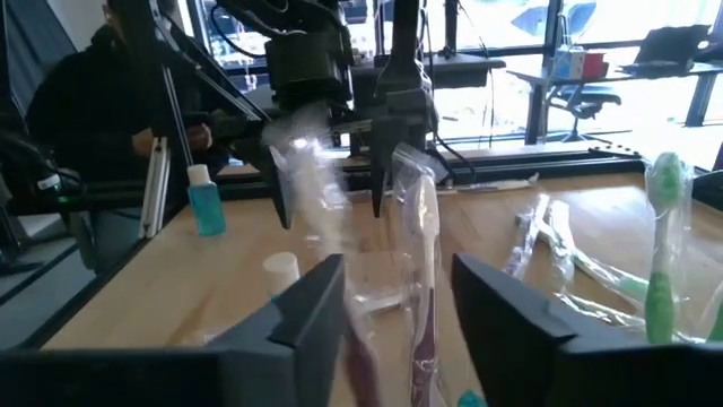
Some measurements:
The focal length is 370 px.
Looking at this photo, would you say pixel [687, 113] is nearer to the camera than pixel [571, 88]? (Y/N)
N.
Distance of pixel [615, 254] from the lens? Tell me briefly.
Close to 372 millimeters.
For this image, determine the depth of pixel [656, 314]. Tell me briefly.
The depth is 175 millimeters.
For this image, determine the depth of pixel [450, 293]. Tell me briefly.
335 millimeters or so.
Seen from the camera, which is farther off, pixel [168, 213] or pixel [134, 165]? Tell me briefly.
Farther: pixel [134, 165]
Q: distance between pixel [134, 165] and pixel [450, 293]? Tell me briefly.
Estimated: 1037 millimeters.
